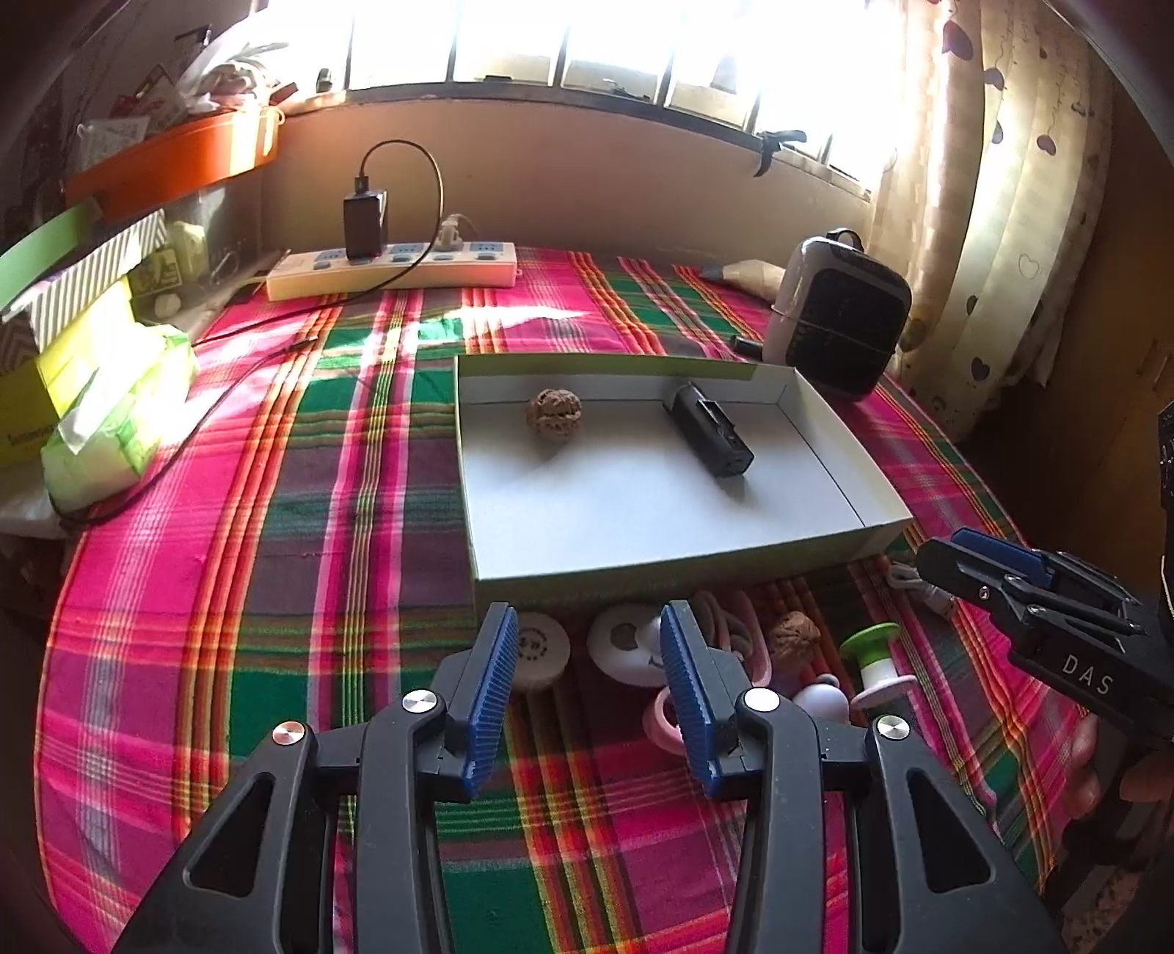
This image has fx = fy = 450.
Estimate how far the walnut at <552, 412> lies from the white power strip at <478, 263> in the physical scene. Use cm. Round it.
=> I get 24cm.
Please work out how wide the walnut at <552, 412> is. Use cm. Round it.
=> Around 3cm across.
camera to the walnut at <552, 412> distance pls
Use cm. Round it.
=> Depth: 23cm.
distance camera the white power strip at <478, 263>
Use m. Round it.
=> About 0.37m.
